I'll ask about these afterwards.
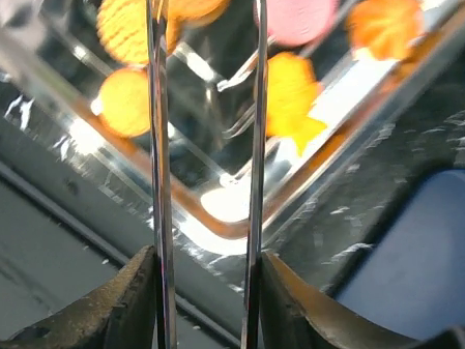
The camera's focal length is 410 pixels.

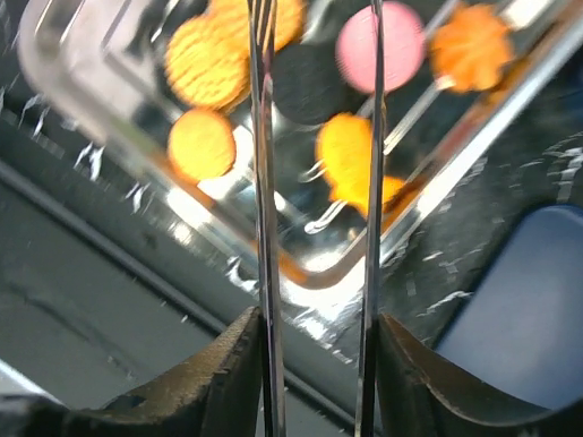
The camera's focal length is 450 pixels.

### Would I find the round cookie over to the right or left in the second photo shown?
left

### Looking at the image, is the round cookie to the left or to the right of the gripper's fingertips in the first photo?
left

